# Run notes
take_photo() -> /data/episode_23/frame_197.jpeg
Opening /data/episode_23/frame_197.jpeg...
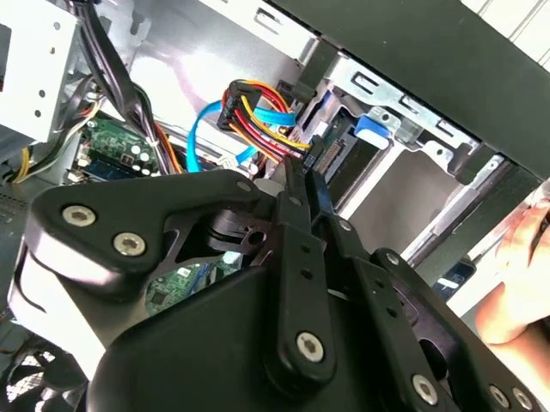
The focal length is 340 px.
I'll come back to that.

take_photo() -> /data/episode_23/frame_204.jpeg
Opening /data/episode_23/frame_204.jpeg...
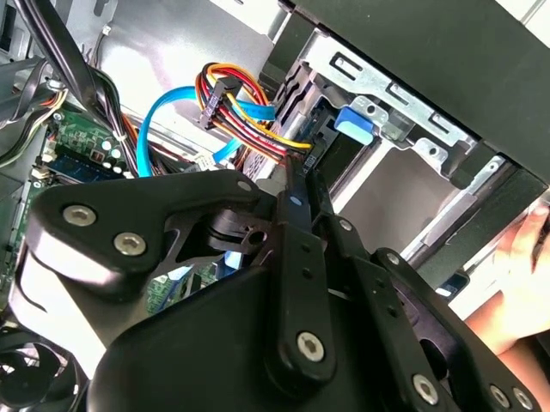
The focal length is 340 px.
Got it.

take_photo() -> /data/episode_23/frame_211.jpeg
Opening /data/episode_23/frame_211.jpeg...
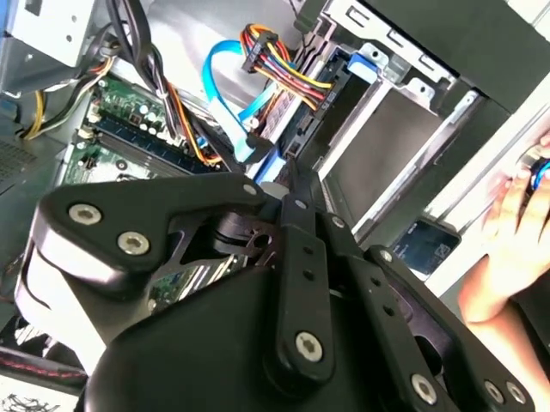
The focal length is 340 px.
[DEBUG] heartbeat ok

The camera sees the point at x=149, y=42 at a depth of 22.0 centimetres.
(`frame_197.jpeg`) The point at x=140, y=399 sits 5.0 centimetres from the camera.
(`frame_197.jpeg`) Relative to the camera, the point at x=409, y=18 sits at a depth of 12.8 centimetres.
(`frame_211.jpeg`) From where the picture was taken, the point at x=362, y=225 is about 22.7 centimetres away.
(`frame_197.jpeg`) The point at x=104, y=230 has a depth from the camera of 7.0 centimetres.
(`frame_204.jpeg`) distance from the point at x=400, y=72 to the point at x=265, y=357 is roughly 10.4 centimetres
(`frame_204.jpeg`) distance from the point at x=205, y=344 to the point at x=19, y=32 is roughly 30.1 centimetres
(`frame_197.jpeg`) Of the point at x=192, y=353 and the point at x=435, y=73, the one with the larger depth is the point at x=435, y=73.
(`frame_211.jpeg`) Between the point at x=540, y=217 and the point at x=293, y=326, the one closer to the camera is the point at x=293, y=326.
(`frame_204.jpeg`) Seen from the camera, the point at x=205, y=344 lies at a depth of 6.4 centimetres.
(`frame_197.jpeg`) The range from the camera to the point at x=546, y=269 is 36.1 centimetres.
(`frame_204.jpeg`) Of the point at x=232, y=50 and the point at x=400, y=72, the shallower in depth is the point at x=400, y=72.
